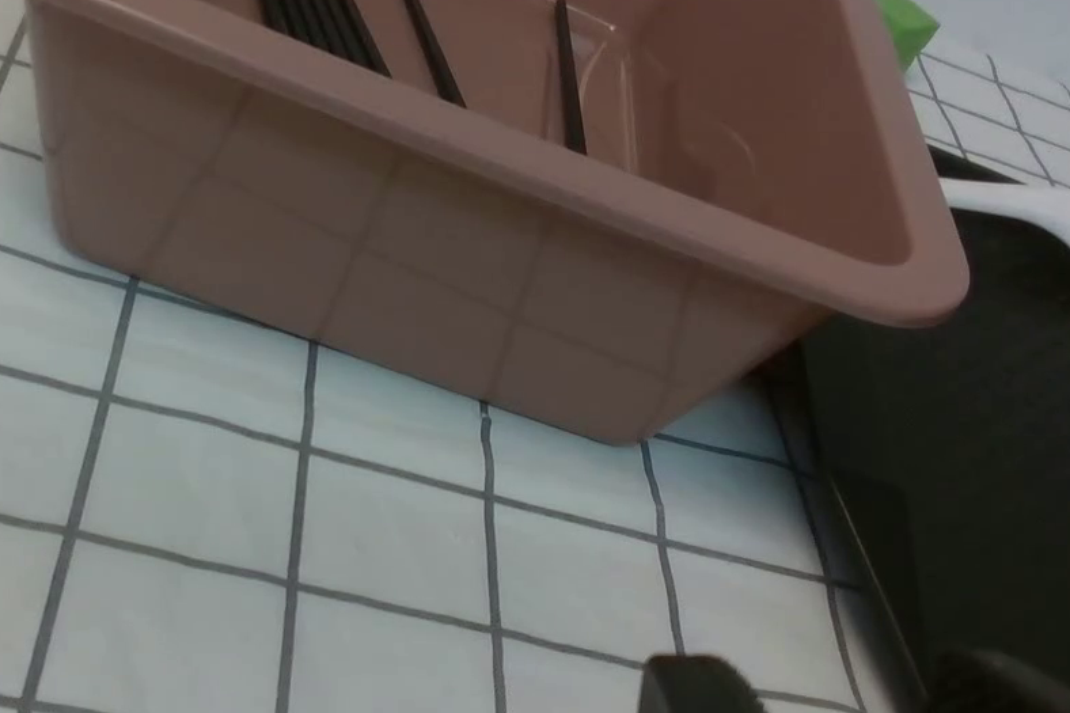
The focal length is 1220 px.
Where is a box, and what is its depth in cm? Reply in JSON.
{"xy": [433, 249], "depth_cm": 26.0}
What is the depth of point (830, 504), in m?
0.337
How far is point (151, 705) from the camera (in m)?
0.228
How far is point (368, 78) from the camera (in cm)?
22.4
